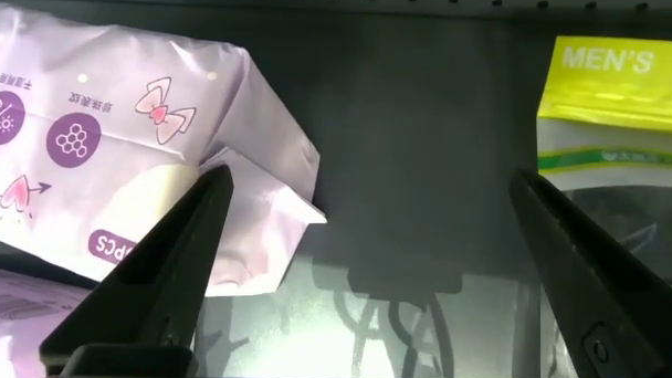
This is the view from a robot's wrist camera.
Given point x=95, y=38 and point x=172, y=273, the farther one from the lens is point x=95, y=38.
In this image, the depth of point x=343, y=106 is roughly 222 mm.
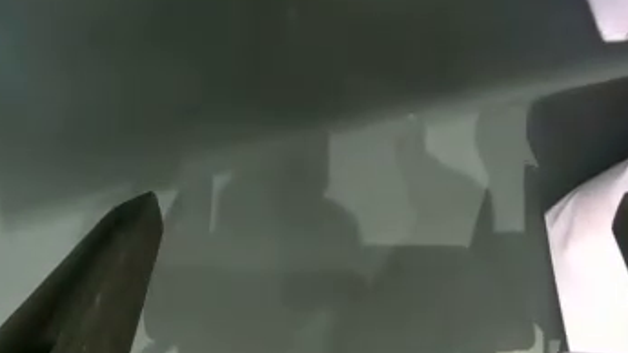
In this image, the depth of point x=497, y=168 is roughly 195 mm.
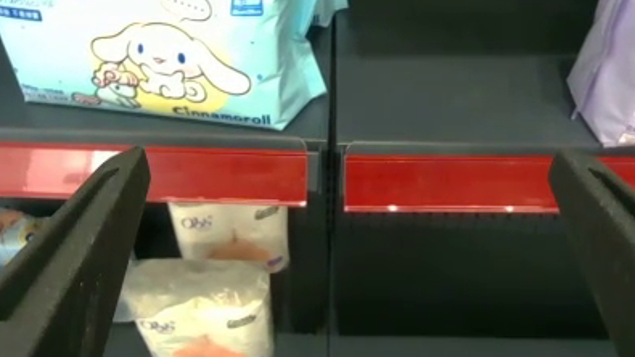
In this image, the depth of point x=114, y=140 is roughly 362 mm.
